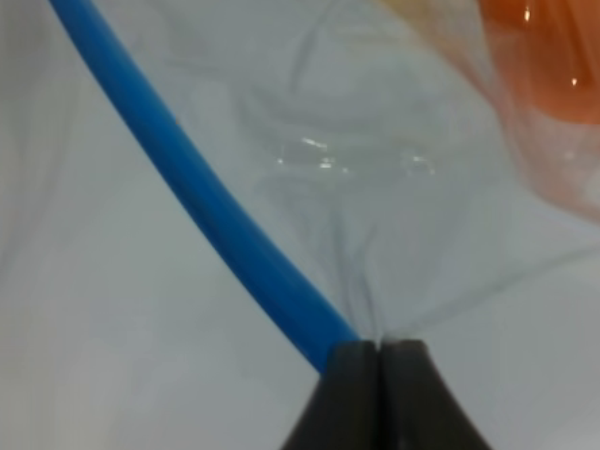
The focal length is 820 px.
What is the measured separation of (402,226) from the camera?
0.269m

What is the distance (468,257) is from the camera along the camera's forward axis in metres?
0.261

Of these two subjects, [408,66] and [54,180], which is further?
[54,180]

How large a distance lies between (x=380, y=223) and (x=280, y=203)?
3.6cm

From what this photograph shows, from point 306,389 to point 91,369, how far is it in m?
0.089

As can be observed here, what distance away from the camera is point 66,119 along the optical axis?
35.0 centimetres

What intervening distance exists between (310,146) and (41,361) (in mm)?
139

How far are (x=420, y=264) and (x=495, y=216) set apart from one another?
0.028 m

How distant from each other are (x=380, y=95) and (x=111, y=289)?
130mm

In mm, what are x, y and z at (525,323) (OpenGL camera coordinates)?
(70, -31, -254)

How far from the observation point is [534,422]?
24.8 centimetres

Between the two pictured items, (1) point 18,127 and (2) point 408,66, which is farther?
(1) point 18,127

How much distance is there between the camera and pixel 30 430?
32.5 cm

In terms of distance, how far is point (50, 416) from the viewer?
12.71 inches

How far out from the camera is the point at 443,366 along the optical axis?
26.2cm

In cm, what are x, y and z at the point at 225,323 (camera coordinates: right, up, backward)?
(-2.7, -3.5, -30.0)

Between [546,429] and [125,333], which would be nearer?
[546,429]

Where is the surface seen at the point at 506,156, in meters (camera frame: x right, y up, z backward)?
(0.066, 0.022, -0.259)

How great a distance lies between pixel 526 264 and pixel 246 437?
0.367ft

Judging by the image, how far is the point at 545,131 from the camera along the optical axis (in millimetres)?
251

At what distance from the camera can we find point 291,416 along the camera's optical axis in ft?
0.924
